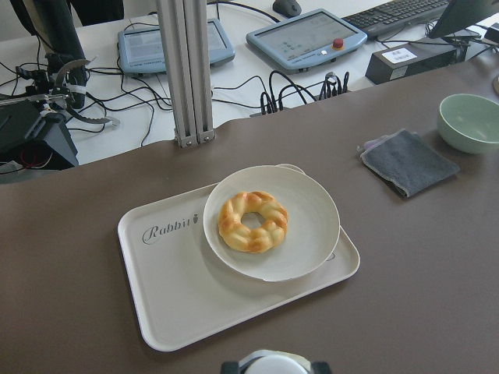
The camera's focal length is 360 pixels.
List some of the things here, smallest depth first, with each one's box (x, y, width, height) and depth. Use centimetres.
white rectangular tray: [118, 185, 241, 166]; 51.3 cm
braided bread ring: [218, 192, 70, 61]; 55.8 cm
white round plate: [203, 166, 137, 116]; 58.4 cm
dark gray cloth: [360, 129, 100, 68]; 72.2 cm
light green bowl: [437, 94, 62, 59]; 80.3 cm
black cardboard box: [366, 38, 92, 46]; 96.2 cm

